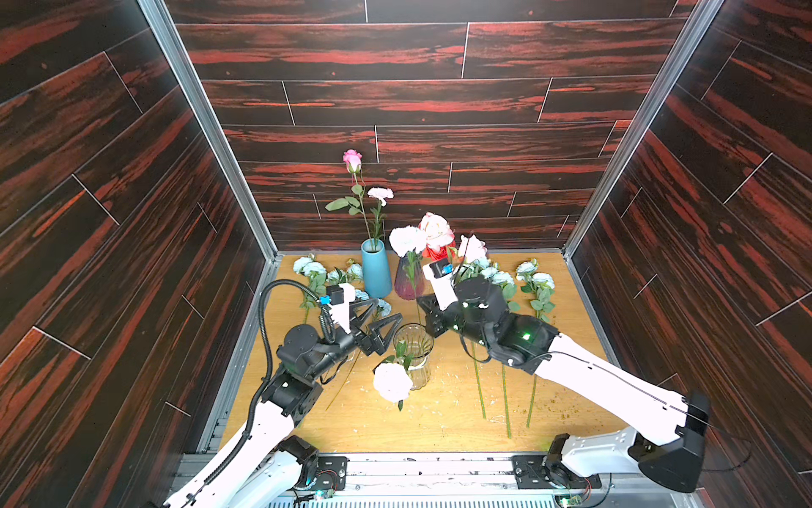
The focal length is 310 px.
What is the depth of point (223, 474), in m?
0.437
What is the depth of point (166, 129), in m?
0.727
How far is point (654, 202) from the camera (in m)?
0.828
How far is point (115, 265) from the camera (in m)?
0.594
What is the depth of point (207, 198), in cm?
87.7
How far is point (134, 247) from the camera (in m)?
0.637
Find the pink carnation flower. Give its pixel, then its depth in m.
(383, 193), 0.892 m
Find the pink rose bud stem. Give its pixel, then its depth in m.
(352, 158), 0.860 m
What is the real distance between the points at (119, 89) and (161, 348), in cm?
54.1
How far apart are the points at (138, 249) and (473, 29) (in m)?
0.870
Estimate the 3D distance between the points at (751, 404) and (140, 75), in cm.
140.4
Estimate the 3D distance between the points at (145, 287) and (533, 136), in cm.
104.6
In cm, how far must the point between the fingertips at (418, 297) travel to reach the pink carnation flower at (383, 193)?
36.7
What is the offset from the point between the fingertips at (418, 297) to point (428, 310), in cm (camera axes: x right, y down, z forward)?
1.4, 1.8, -10.6
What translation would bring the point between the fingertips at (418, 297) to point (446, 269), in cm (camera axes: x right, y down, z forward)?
4.6, -5.8, -12.3
